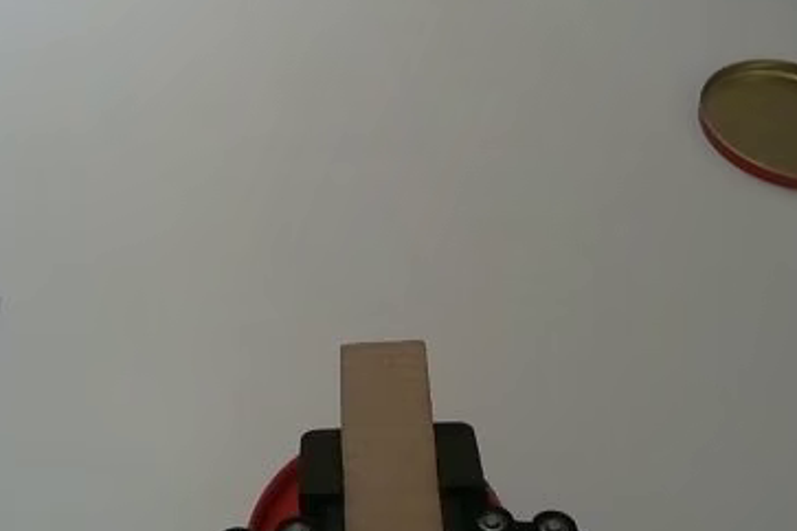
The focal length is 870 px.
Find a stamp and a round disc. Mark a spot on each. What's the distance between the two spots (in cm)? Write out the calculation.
Stamp: at (387, 453), depth ≈ 16.4 cm
Round disc: at (795, 123), depth ≈ 32.2 cm
Offset in the image plane ≈ 17.7 cm
Depth offset = 32.2 - 16.4 = 15.8 cm
Distance = √(offset in the image plane² + depth offset²) = √(17.7² + 15.8²) = 23.7 cm
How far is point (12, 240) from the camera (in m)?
0.282
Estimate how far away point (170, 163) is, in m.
0.306
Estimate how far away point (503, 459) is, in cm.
23.6
